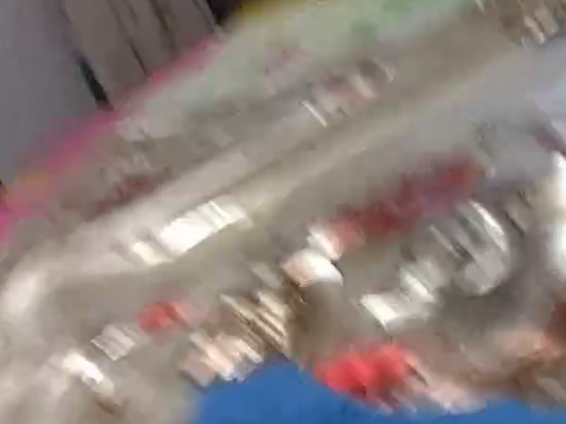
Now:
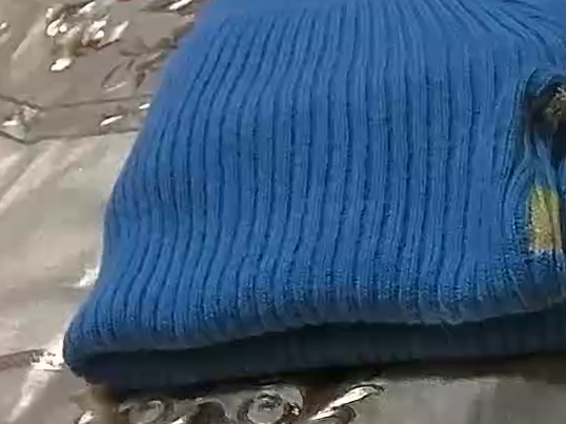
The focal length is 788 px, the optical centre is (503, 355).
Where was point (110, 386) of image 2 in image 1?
out of view
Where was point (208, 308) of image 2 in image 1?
out of view
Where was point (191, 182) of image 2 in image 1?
out of view
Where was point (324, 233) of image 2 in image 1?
out of view
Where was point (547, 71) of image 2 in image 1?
out of view
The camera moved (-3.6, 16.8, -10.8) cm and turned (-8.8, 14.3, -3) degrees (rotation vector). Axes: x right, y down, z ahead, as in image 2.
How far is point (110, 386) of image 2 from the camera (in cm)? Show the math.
Same point in image 1: out of view, so can't triangulate
Estimated depth ≈ 23.2 cm
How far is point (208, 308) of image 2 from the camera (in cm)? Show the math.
Same point in image 1: out of view, so can't triangulate
Estimated depth ≈ 21.1 cm
